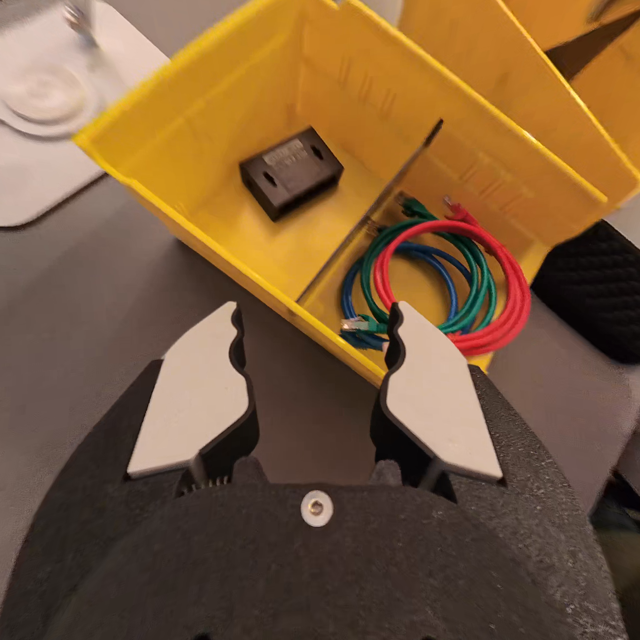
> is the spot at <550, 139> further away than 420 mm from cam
no
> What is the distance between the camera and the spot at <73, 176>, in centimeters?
about 23.7 cm
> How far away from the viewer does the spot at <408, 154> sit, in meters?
about 0.251 m
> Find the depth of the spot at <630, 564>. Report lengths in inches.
about 12.9 in
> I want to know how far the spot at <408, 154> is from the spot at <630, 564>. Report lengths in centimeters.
about 54.5 cm
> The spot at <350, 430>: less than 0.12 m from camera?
no
